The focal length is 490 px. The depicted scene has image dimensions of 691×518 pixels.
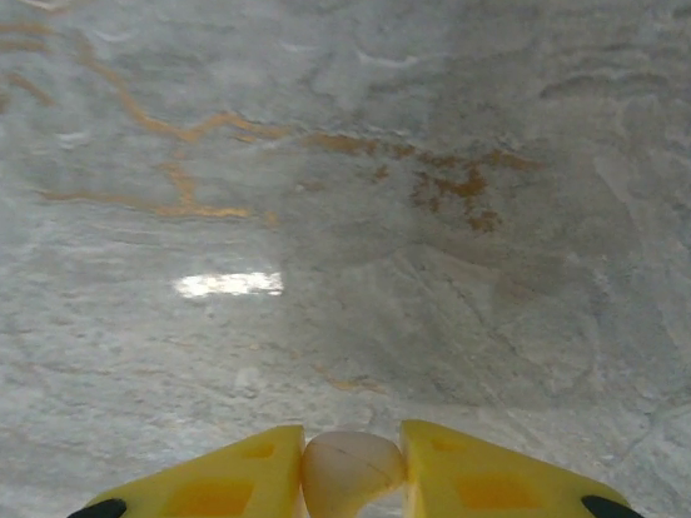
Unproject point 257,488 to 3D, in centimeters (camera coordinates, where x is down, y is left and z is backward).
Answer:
(3.2, 1.2, -6.8)

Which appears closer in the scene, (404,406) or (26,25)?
(26,25)

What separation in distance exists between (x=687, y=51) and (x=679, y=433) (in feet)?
0.24

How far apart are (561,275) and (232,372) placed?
71mm

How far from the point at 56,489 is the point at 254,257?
4.14 inches

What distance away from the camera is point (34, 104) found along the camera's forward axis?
0.289 feet

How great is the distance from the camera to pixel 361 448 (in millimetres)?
86

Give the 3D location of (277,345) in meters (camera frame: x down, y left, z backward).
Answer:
(0.018, 0.014, -0.104)

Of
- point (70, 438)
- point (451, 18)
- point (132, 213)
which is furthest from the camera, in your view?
point (70, 438)

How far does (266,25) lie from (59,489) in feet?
0.46

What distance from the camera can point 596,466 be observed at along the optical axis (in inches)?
4.08

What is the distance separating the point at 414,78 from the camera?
0.07 metres

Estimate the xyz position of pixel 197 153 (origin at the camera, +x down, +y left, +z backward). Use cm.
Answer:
(-1.9, 2.6, -8.7)

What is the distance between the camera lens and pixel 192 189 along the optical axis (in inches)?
3.56

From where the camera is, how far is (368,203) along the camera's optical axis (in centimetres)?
8.6

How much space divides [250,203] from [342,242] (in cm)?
1.8

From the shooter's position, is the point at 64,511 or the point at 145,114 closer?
the point at 145,114

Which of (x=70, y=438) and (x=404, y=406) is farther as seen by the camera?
(x=70, y=438)

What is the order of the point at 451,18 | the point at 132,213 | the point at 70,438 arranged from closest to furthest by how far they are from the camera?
the point at 451,18 → the point at 132,213 → the point at 70,438

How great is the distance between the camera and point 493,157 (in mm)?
79

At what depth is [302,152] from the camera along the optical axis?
0.275 feet

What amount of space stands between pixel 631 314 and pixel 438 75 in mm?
55

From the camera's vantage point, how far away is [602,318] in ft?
0.29
